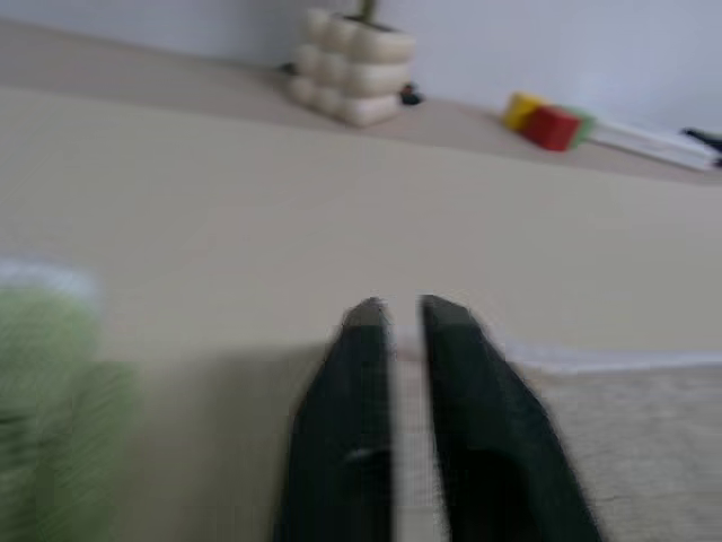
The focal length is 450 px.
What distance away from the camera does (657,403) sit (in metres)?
0.173

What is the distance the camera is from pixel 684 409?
0.174m

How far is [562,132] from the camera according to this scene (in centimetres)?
50.6

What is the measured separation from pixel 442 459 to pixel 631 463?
111 millimetres

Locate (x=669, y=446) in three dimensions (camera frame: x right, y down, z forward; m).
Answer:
(0.108, 0.061, 0.154)

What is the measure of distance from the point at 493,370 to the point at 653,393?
0.490 ft

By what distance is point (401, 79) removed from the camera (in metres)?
0.425

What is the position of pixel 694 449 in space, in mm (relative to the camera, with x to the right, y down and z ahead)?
(118, 62, 155)

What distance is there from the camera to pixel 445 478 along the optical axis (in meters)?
0.068

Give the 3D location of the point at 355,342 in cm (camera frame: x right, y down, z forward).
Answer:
(-0.1, 1.2, 7.7)

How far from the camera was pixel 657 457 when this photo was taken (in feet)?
0.486

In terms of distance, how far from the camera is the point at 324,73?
39.5cm

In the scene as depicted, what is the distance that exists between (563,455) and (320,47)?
40.2 cm

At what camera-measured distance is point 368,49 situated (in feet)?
1.220

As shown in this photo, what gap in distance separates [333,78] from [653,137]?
0.483 m

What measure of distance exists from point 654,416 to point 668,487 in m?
0.035

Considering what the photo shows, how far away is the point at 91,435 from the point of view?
9.6 cm
